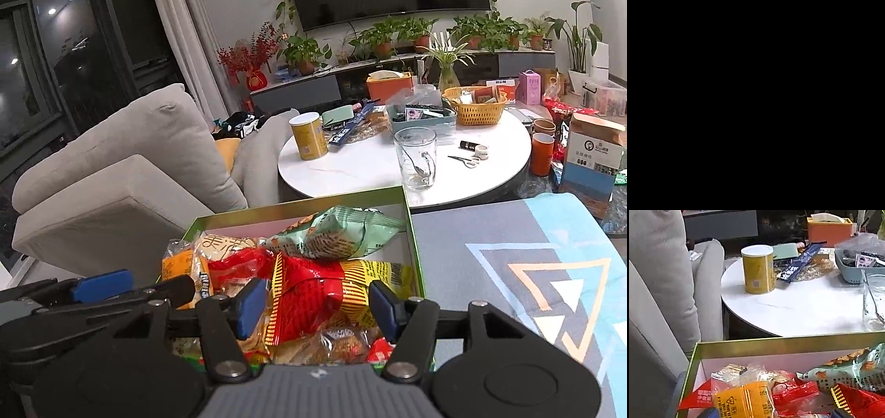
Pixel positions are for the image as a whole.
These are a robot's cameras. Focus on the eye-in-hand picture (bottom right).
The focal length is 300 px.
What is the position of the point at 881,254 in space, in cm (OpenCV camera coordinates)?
(38.2, -19.0, 86.3)

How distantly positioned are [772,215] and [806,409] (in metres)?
2.098

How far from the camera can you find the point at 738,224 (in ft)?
7.167

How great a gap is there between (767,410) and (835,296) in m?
0.617

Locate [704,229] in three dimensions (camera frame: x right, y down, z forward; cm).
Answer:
(-39.6, -63.8, 217.8)

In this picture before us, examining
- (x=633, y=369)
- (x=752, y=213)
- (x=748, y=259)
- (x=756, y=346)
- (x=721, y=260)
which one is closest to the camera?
(x=756, y=346)

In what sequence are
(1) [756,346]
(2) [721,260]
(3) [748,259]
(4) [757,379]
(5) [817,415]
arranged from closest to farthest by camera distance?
1. (5) [817,415]
2. (4) [757,379]
3. (1) [756,346]
4. (3) [748,259]
5. (2) [721,260]

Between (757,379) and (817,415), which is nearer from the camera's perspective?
(817,415)

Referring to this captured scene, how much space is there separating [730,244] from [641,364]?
1.967 metres

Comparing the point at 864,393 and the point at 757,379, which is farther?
the point at 757,379

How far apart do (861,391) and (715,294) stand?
565 mm

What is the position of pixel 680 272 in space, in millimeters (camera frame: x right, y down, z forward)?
(-117, -65, 445)

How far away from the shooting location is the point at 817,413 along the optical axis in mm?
257

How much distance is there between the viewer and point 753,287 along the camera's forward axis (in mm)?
813

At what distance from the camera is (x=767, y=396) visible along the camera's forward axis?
0.692 feet

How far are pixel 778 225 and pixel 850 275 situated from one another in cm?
151.3

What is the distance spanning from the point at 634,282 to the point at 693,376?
128 millimetres

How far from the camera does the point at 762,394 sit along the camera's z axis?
0.695 feet

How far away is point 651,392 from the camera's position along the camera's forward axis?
465 millimetres

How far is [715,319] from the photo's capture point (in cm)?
70.7

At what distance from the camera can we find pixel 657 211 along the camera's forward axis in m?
0.365

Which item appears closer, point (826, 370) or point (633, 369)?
point (826, 370)

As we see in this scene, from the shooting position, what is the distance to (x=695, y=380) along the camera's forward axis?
317mm
